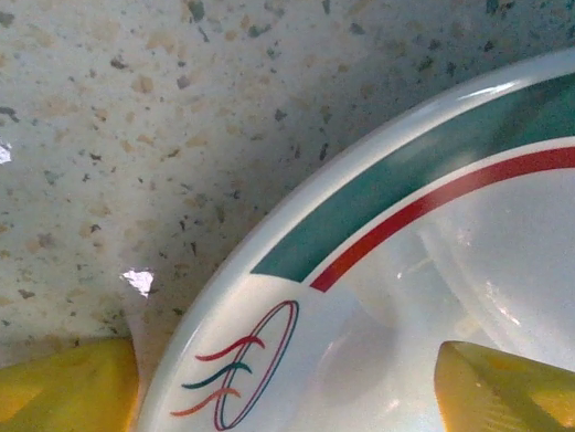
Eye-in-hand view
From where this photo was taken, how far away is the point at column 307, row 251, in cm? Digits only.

7.3

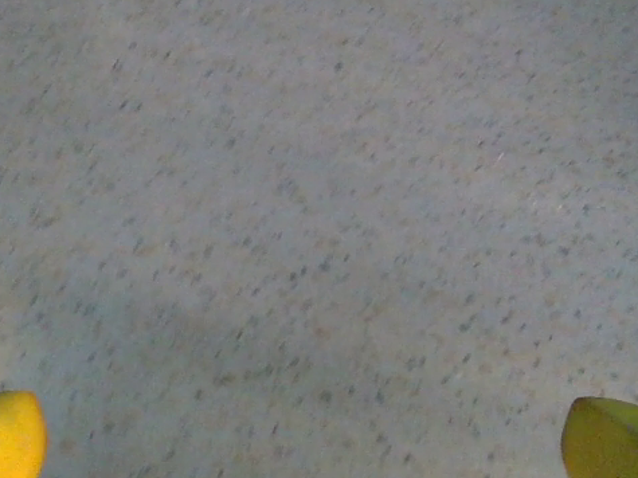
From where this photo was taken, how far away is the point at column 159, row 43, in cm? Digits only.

24.6

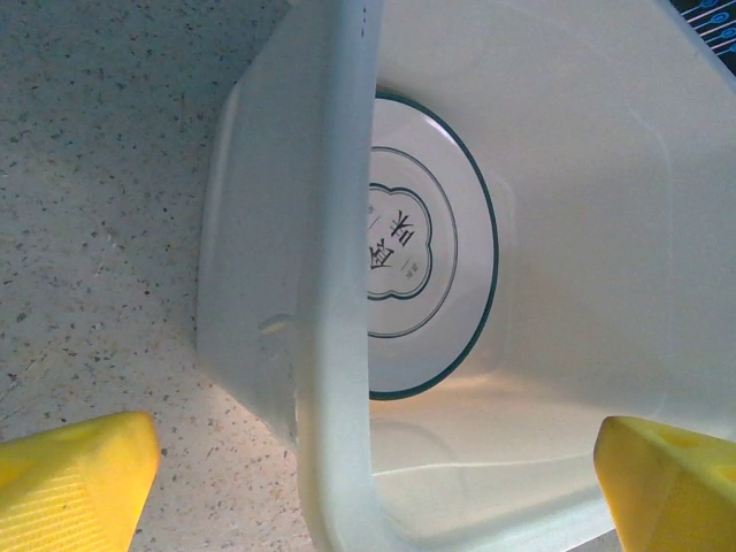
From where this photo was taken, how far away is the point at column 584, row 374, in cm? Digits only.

35.7

